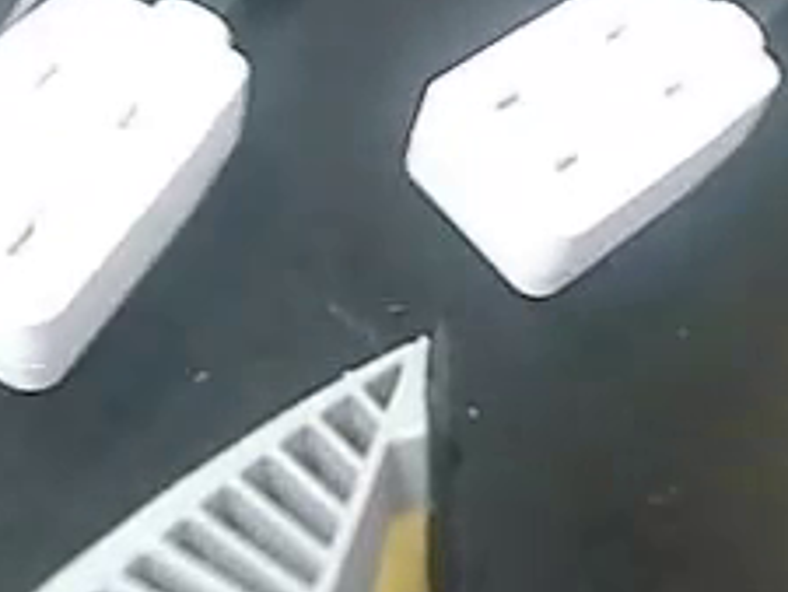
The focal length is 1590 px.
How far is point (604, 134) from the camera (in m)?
0.216
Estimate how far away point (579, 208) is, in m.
0.209
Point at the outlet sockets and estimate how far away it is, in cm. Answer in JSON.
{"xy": [593, 127], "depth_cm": 21.6}
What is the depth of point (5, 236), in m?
0.187
